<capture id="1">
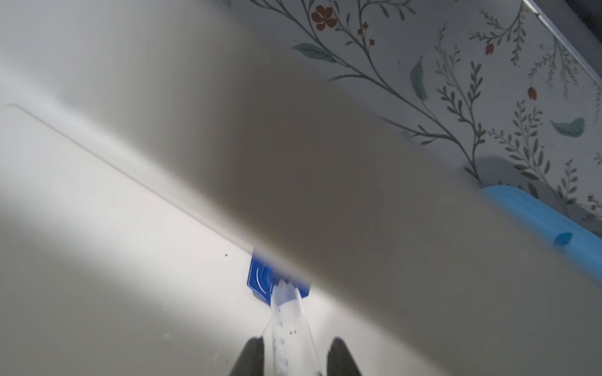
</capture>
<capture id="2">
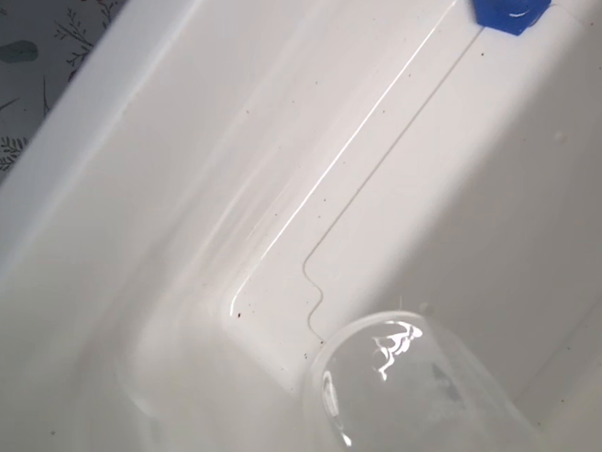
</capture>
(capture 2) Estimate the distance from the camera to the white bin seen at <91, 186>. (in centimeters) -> 10.8 cm
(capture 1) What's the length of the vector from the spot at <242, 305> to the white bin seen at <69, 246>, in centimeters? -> 10.6 cm
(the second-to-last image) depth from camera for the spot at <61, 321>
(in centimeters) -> 17.6 cm
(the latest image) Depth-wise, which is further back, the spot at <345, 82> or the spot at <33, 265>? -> The spot at <345, 82>
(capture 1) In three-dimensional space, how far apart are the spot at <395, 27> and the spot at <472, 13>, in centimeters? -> 5.7 cm
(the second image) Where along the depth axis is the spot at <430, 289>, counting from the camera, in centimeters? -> 25.3 cm
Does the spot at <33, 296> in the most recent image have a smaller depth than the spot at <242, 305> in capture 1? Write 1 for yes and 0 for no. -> 1
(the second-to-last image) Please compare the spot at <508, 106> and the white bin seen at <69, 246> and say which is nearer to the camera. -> The white bin seen at <69, 246>
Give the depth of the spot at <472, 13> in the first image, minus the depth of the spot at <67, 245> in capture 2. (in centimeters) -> 9.3 cm
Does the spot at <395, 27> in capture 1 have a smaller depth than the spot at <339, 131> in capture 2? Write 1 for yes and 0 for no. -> 1
